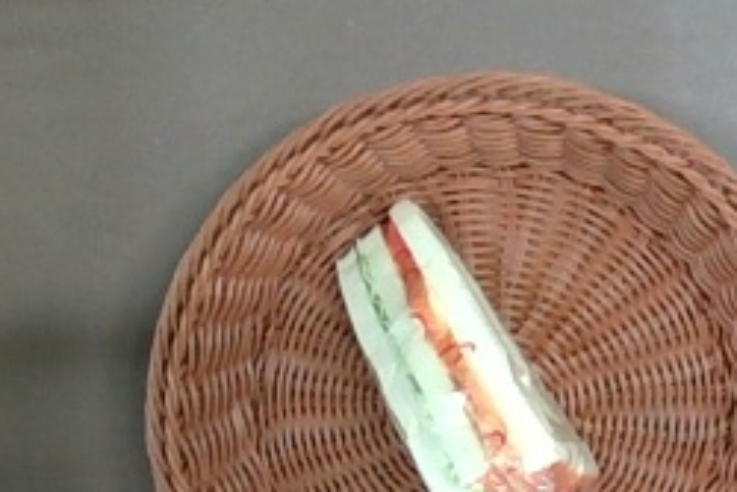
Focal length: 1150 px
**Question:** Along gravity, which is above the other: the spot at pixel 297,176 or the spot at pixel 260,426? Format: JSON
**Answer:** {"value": "spot at pixel 297,176"}

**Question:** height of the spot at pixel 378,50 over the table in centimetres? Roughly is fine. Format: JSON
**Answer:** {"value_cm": 0}

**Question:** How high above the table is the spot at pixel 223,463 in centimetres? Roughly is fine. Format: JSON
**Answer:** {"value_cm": 3}

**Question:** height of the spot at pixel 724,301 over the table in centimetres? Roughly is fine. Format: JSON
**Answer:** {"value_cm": 3}

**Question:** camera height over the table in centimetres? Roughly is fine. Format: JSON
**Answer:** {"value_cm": 53}

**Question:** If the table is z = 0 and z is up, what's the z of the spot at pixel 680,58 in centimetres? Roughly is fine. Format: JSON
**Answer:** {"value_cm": 0}

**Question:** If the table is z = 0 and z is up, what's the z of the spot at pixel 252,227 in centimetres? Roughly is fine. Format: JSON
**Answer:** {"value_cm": 4}

